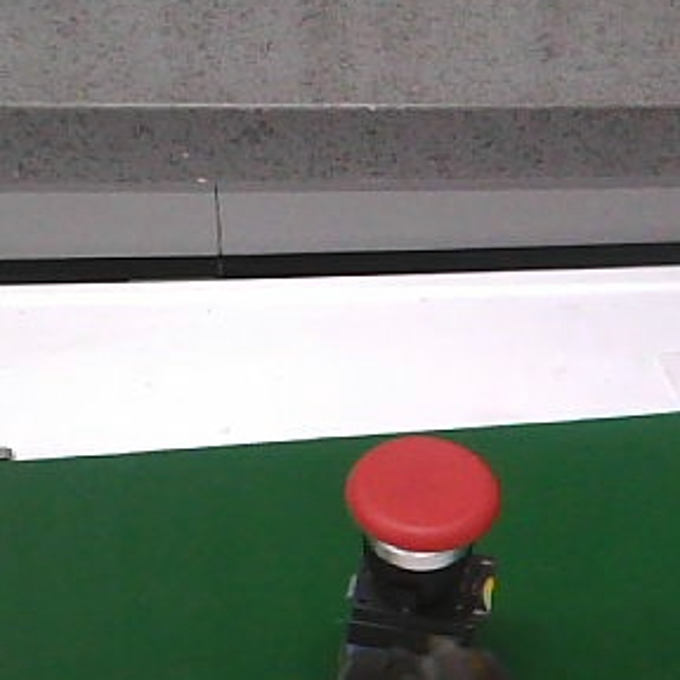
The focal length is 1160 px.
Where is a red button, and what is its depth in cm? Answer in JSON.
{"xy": [423, 494], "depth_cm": 29.3}
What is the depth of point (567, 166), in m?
0.57
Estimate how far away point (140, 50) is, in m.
0.55
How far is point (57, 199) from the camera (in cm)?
55.6
